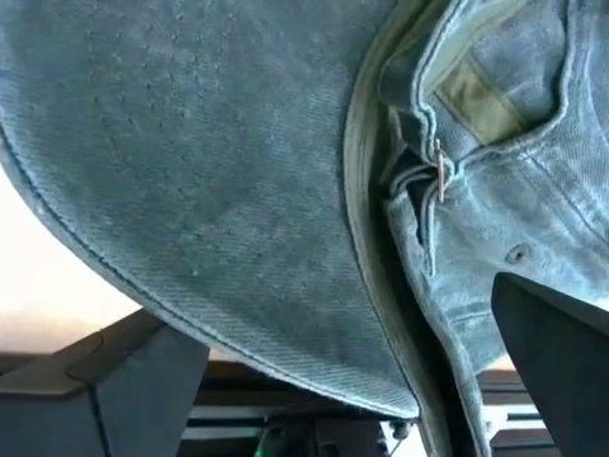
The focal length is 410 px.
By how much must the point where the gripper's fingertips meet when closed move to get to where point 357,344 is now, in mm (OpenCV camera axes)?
(-2, 14, 7)

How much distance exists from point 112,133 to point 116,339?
4.1 centimetres

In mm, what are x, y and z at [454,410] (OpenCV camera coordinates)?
(44, 53, 118)

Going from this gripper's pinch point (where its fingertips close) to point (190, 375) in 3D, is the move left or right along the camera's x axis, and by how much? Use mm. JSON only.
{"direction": "left", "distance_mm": 41}

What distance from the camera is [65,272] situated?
148mm

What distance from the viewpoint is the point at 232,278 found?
100 mm

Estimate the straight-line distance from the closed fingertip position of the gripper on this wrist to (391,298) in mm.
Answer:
11

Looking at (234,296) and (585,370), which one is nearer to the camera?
(585,370)

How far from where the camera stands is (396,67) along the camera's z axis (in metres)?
0.097

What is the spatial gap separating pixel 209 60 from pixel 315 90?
0.025m

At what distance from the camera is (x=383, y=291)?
0.374ft

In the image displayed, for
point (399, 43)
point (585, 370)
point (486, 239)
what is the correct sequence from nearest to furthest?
point (585, 370)
point (399, 43)
point (486, 239)

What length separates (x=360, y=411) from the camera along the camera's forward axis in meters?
0.159

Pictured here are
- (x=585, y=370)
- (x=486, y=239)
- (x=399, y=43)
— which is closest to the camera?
(x=585, y=370)

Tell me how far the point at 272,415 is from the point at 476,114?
129 millimetres

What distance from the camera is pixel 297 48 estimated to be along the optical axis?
9.3 cm

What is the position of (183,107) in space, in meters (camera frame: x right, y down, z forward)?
(-0.025, -0.026, 0.088)

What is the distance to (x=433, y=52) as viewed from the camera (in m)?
0.094

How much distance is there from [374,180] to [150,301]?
6.2cm

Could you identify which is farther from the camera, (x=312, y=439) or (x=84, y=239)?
(x=312, y=439)

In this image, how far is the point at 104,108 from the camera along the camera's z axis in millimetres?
83

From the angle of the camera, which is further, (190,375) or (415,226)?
(415,226)

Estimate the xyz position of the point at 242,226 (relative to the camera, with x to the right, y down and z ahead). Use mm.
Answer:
(-15, 0, 100)

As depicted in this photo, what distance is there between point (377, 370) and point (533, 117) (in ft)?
0.290

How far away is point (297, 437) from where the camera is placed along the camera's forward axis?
6.41 inches

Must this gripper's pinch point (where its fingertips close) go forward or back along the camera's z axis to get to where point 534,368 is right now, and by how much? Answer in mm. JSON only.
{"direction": "back", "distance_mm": 21}

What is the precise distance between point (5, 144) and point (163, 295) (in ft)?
0.134
